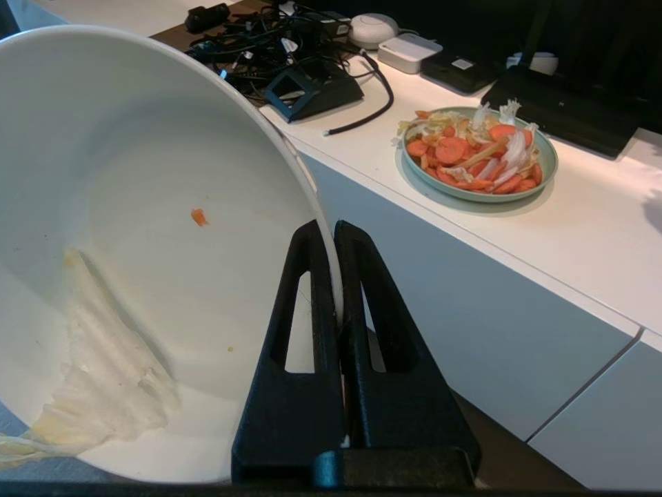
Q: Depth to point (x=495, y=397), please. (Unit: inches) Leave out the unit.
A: 26.0
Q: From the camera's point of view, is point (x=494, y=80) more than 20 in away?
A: yes
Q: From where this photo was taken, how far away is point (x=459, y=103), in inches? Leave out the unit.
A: 28.3
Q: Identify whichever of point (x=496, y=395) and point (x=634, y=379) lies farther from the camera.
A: point (x=496, y=395)
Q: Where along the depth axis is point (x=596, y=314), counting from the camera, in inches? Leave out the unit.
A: 18.3
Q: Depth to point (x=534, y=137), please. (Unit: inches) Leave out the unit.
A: 24.7
